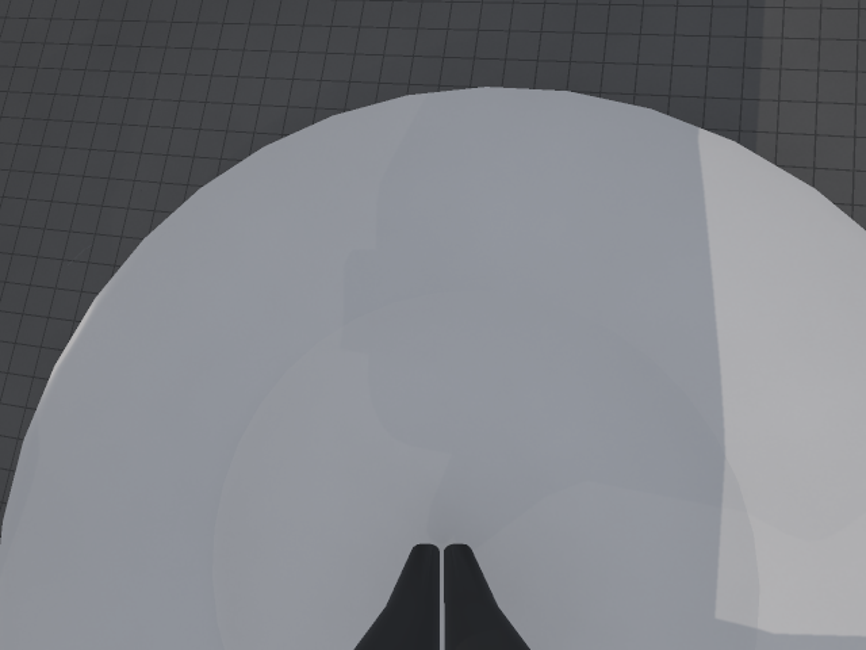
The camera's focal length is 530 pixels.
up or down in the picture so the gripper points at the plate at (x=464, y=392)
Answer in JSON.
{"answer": "up"}
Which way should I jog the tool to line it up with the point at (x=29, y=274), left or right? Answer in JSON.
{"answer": "left"}
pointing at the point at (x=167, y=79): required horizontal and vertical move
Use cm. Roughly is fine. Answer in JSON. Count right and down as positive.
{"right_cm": -9, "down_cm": -12}
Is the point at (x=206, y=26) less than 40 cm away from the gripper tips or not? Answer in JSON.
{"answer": true}
